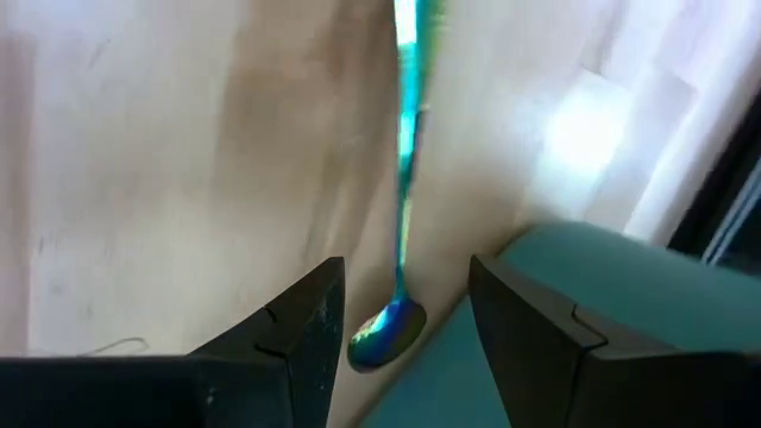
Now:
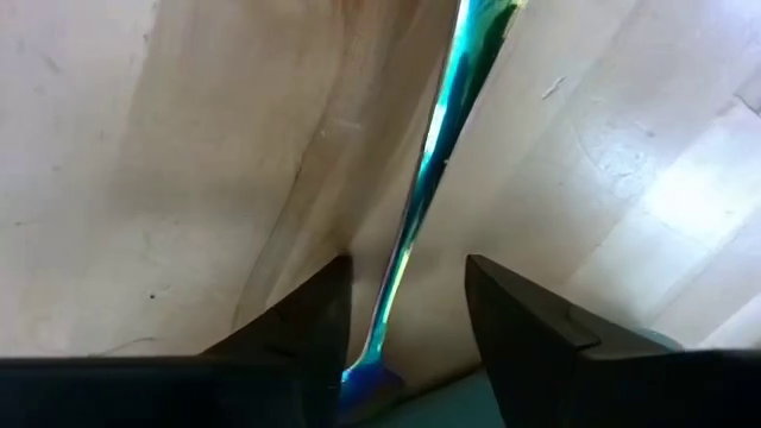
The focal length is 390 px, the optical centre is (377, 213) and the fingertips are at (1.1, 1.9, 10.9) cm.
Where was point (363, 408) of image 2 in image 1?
[398, 341]
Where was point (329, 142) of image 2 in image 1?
[340, 154]
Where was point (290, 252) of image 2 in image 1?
[331, 223]
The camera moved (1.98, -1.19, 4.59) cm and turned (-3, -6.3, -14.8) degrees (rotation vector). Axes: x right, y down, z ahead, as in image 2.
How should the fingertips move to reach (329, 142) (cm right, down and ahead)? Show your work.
In image 1: (340, 154)
Lens distortion: small
With the camera's turn undone = (340, 154) rotated by (3, 6.3, 14.8) degrees = (401, 131)
Disparity in x = 401 - 329 = 72 px
Pixels from centre = 401 - 377 = 24 px
Depth = (focal length · move right - pixels from centre · move ahead) / disparity = (390 · 1.98 - 24 · 4.59) / 72 = (772.2 - 110.16) / 72 = 662.04 / 72 = 9.2 cm
Right of the camera = (x - centre x) · depth / focal length = (329 - 377) · 9.2 / 390 = -1.1 cm
Down from the camera = (y - centre y) · depth / focal length = (142 - 213) · 9.2 / 390 = -1.7 cm
From the fingertips = (right, down, depth) - fingertips = (-1.1, -1.7, 9.2) - (1.1, 1.9, 10.9) = (-2.2, -3.6, -1.7) cm
Is that point where the fingertips would close? no
